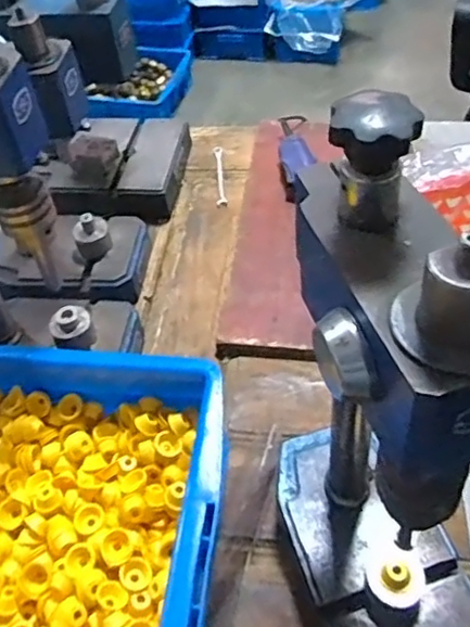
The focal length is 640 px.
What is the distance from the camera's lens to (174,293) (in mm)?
808

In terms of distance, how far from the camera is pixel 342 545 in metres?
0.561

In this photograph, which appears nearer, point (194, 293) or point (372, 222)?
point (372, 222)

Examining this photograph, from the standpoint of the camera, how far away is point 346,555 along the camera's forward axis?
55.6 centimetres

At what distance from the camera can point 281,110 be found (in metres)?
2.276

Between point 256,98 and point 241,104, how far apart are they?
0.200 ft

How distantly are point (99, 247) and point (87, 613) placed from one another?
1.343 feet

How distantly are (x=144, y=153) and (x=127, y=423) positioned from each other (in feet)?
1.450

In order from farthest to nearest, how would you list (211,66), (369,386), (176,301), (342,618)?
1. (211,66)
2. (176,301)
3. (342,618)
4. (369,386)

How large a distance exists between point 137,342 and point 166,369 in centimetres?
12.5

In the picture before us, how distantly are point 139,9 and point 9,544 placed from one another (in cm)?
183.8

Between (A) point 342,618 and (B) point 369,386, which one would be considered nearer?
(B) point 369,386

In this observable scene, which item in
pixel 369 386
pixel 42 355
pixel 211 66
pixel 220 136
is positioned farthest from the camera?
pixel 211 66

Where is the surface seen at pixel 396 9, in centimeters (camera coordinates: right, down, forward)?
(66.1, -123.6, 244.9)

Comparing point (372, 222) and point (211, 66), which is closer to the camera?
point (372, 222)

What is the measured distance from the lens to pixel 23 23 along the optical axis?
1.857 feet

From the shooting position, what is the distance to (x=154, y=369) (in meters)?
0.621

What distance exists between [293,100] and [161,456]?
190.6cm

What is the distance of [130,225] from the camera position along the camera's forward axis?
832 mm

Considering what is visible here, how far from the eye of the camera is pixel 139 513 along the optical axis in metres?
0.574

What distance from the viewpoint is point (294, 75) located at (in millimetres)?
2222

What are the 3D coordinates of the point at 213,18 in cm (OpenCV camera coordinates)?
(-7.8, -104.9, 214.3)

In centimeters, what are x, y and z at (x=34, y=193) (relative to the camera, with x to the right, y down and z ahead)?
(-17.6, -10.6, 54.9)
